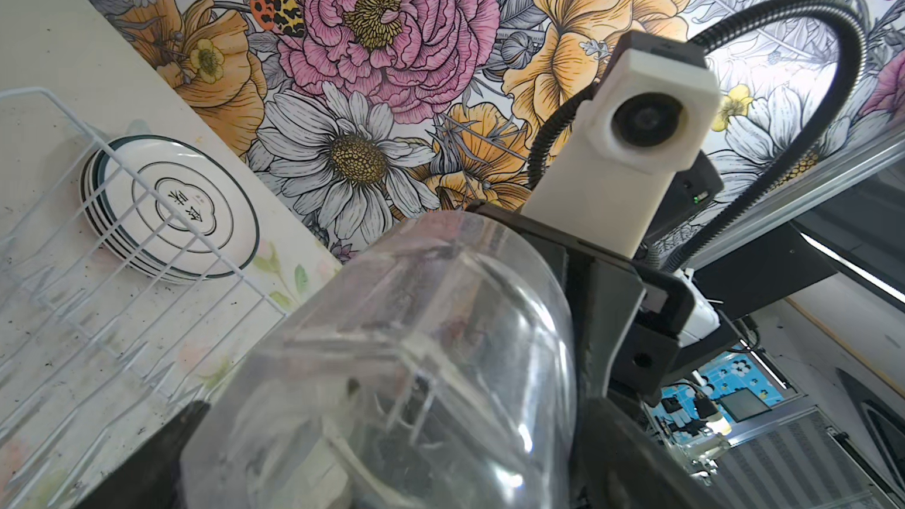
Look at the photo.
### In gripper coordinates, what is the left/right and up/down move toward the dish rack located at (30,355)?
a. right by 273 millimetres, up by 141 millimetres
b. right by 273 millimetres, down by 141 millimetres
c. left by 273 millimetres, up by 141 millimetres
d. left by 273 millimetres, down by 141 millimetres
d. left by 273 millimetres, down by 141 millimetres

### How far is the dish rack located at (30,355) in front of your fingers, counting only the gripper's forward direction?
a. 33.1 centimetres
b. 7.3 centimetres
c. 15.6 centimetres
c. 15.6 centimetres

